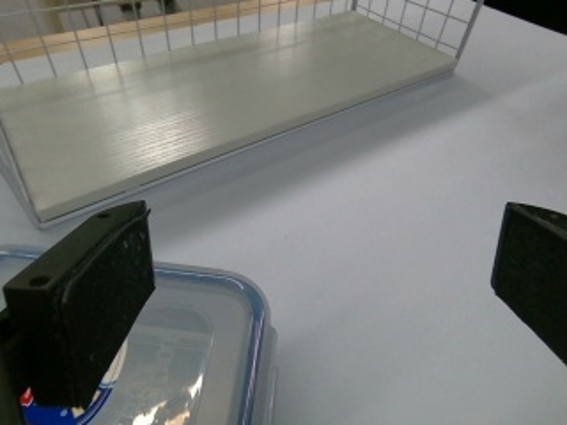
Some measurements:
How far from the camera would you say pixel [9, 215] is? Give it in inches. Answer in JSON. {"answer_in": 8.9}
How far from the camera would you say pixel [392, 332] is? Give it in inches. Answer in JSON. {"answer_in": 7.7}
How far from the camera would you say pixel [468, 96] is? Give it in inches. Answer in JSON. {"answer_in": 14.3}
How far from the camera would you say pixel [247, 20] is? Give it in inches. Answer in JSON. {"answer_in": 18.0}
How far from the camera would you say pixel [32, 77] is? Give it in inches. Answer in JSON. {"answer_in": 13.2}
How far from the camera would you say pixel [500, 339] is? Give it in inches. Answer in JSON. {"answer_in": 7.7}
